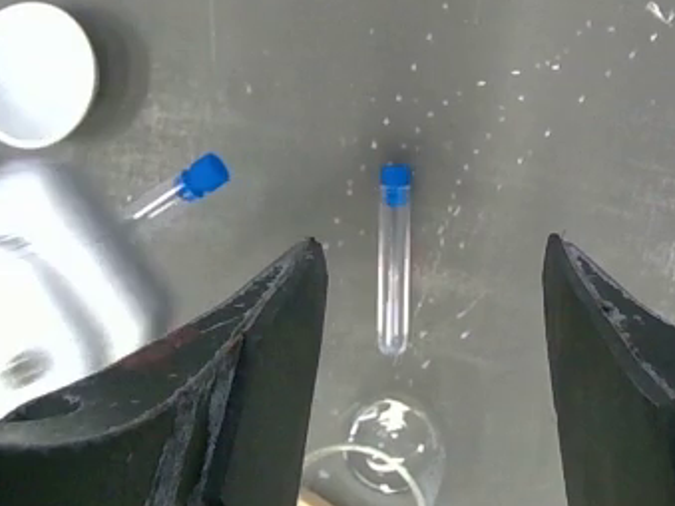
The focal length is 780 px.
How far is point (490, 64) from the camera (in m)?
0.346
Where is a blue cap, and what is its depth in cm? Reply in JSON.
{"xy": [204, 176], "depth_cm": 27.4}
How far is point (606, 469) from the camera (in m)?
0.093
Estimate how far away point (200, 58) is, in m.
0.364
